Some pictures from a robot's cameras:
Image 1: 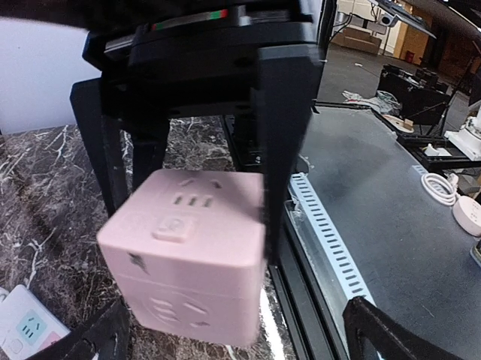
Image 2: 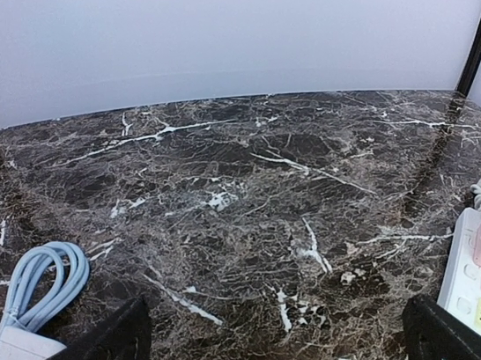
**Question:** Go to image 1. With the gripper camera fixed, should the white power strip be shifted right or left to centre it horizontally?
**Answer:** Right

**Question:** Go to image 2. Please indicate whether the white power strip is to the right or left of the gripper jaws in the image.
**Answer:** Right

